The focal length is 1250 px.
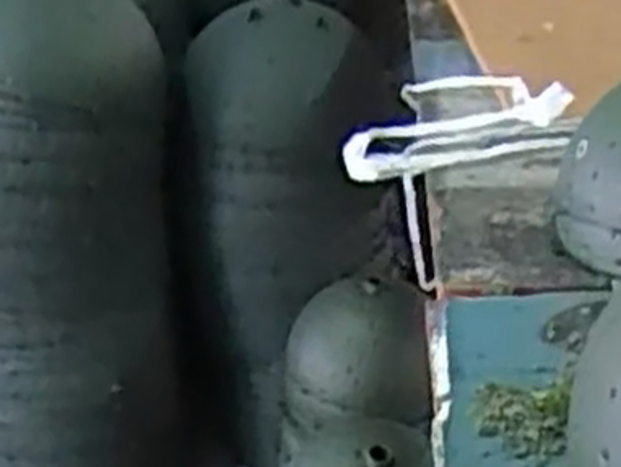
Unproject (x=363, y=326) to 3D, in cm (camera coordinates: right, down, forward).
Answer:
(6.6, 11.5, 156.4)

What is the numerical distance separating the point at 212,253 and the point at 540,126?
0.91m

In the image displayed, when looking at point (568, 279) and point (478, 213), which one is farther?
point (478, 213)

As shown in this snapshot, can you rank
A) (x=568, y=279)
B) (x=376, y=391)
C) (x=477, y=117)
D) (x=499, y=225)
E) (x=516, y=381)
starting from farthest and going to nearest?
(x=376, y=391) → (x=477, y=117) → (x=499, y=225) → (x=568, y=279) → (x=516, y=381)

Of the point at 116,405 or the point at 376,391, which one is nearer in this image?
the point at 376,391

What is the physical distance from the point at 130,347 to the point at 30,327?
0.14 m

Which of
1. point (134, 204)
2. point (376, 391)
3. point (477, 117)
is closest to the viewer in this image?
point (477, 117)

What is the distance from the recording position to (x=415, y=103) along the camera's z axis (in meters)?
1.22

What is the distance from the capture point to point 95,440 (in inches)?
68.36

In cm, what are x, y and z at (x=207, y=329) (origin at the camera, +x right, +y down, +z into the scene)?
(-14.7, 13.7, 182.1)

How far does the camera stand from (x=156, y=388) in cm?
177.5

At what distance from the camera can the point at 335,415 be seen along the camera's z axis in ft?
5.06

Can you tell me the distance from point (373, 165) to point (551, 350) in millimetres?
315

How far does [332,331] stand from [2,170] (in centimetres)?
48.8

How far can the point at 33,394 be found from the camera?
1697 mm

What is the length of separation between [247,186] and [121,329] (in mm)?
280

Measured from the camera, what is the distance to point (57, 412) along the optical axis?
5.576 feet

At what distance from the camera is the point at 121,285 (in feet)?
5.58

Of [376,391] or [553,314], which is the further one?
[376,391]

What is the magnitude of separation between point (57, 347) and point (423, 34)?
2.135 feet

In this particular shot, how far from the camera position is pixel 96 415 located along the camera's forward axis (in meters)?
1.73

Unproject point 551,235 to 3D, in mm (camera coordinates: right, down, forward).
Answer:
(171, 1, 878)

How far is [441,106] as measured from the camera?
1.17 m
